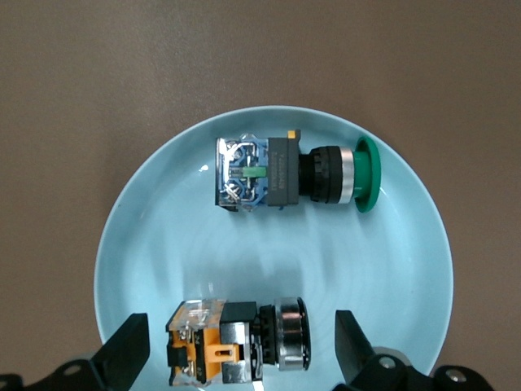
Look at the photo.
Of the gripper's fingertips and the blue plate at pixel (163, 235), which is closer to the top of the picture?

The blue plate at pixel (163, 235)

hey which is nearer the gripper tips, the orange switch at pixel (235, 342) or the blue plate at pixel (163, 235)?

The orange switch

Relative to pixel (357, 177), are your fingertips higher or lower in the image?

Lower

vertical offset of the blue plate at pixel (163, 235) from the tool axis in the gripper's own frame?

Up: 4.1 cm

